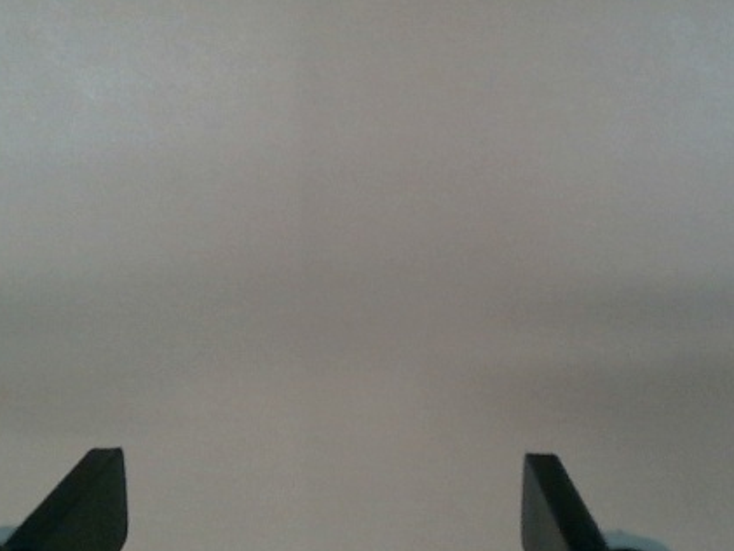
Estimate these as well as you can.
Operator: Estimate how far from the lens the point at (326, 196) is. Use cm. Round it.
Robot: The camera is 54 centimetres from the point at (326, 196).
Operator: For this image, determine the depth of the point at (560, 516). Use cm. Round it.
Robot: Roughly 12 centimetres from the viewpoint.
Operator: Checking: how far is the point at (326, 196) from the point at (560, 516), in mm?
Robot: approx 435 millimetres
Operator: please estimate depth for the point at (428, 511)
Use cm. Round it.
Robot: Roughly 59 centimetres.
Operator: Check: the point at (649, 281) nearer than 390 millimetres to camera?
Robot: no
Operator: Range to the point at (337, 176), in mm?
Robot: Close to 536 millimetres.
